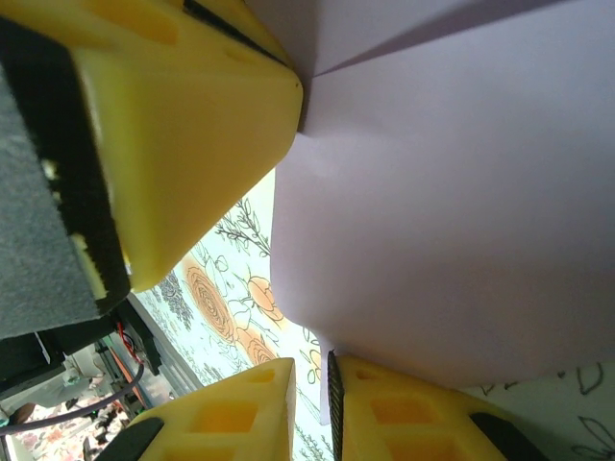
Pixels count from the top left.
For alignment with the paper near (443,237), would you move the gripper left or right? right
